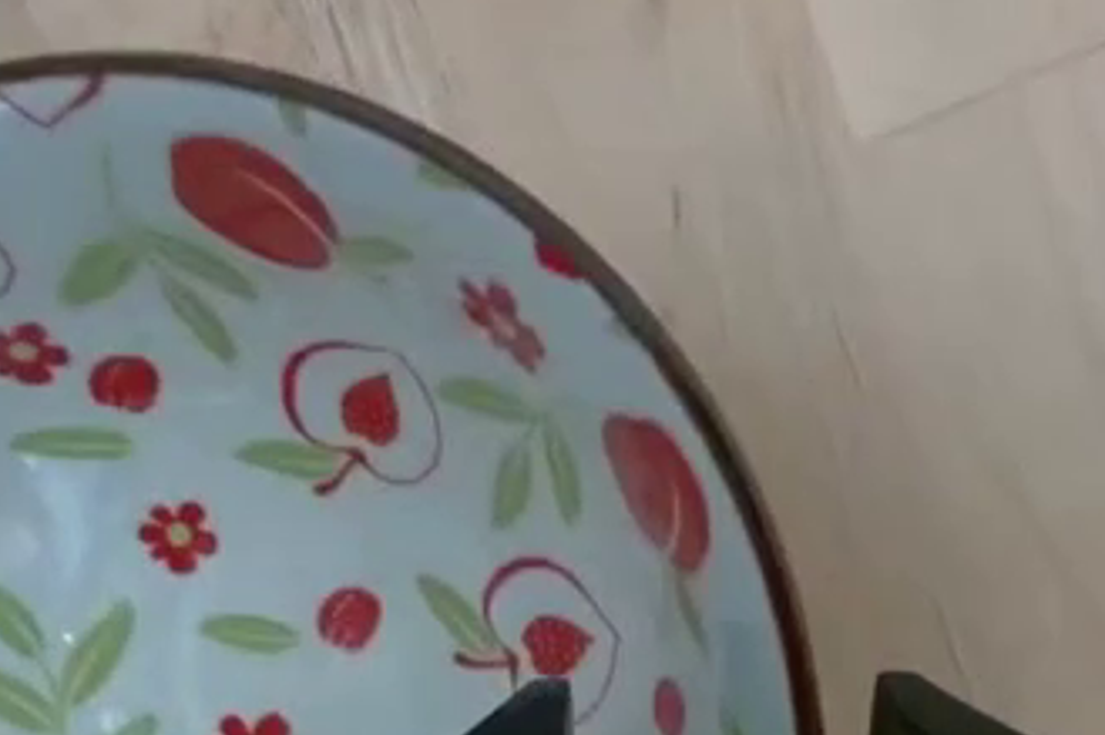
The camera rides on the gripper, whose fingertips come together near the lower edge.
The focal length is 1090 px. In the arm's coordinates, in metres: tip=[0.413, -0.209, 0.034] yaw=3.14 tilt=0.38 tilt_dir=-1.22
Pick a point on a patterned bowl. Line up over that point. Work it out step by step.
Patterned bowl: pixel (136, 441)
Spot straight below the gripper: (711, 714)
Gap right in the picture ≈ -0.068 m
Gap up in the picture ≈ 0.029 m
Picture right, in the arm's axes = (cos(yaw), sin(yaw)) = (cos(3.14), sin(3.14)) = (-1.000, 0.002)
Picture up, in the arm's axes = (-sin(yaw), cos(yaw)) = (-0.002, -1.000)
Move = gap right × picture right + gap up × picture up = -0.068 × (-1.000, 0.002) + 0.029 × (-0.002, -1.000) = (0.068, -0.029) m
New position = tip + move = (0.413, -0.209) + (0.068, -0.029) = (0.481, -0.238) m
Length of the move = √(0.068² + (-0.029)²) = 0.074 m
Lined up before the move (within 0.02 m)? 0.074 ≥ 0.02, so no
